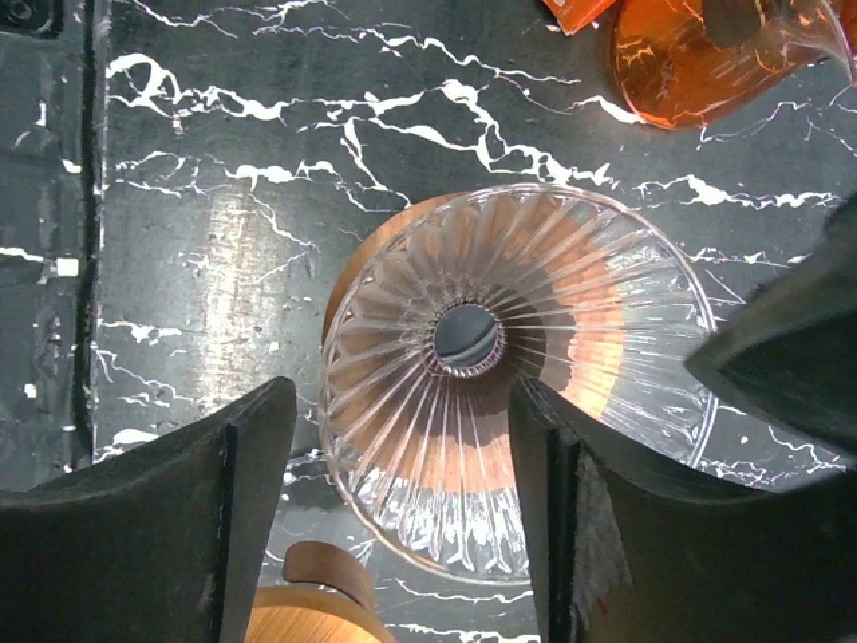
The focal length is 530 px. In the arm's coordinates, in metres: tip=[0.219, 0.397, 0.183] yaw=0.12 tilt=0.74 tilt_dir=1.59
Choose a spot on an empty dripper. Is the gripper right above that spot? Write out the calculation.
Empty dripper: at (435, 436)
Spot straight below the gripper: (396, 372)
Offset right in the picture ≈ 0.013 m
Offset up in the picture ≈ -0.022 m
Picture right, in the arm's axes = (cos(yaw), sin(yaw)) = (cos(0.12), sin(0.12)) = (0.993, 0.120)
Picture up, in the arm's axes = (-sin(yaw), cos(yaw)) = (-0.120, 0.993)
Move = offset right * picture right + offset up * picture up = 0.013 * (0.993, 0.120) + (-0.022) * (-0.120, 0.993) = (0.016, -0.020) m
New position = tip + move = (0.219, 0.397) + (0.016, -0.020) = (0.235, 0.377) m
Distance to move = sqrt(0.016^2 + (-0.020)^2) = 0.026 m
Lined up (within 0.02 m)? 0.026 >= 0.02, so no
